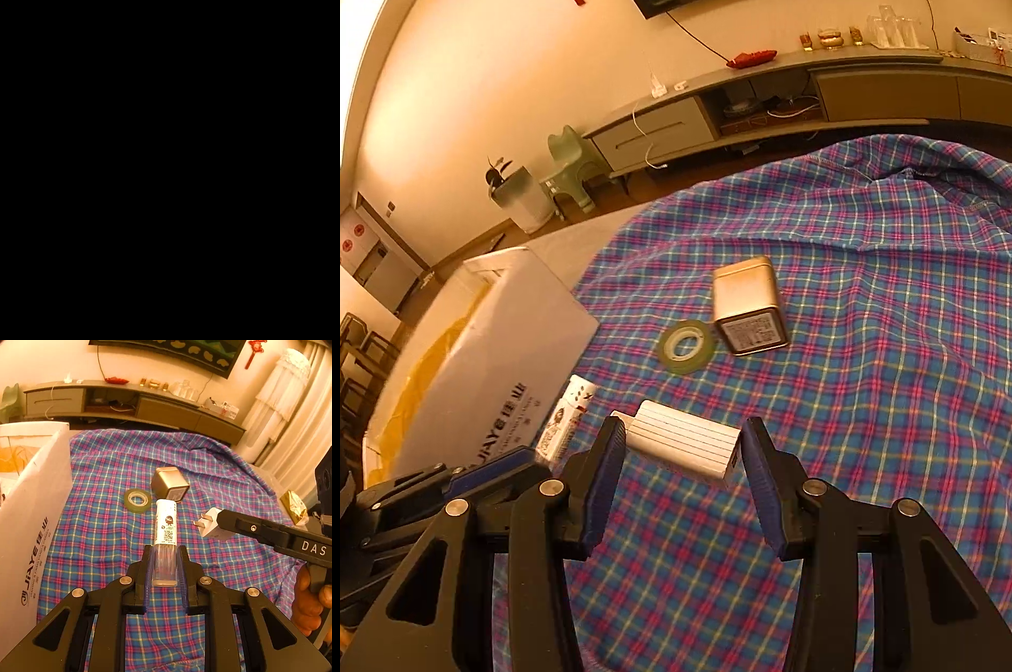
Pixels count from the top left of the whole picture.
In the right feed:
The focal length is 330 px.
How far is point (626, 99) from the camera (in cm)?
145.0
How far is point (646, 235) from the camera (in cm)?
39.5
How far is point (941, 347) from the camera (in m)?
0.16
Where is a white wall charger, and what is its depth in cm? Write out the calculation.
Location: (685, 446)
Opposite edges: (666, 465), (683, 411)
Size in the image = sqrt((683 - 666)^2 + (465 - 411)^2) = 57 px
Real size ≈ 2.2 cm
Distance from the camera = focal length * real size / size in the image = 330 * 2.2 / 57 = 12.7 cm
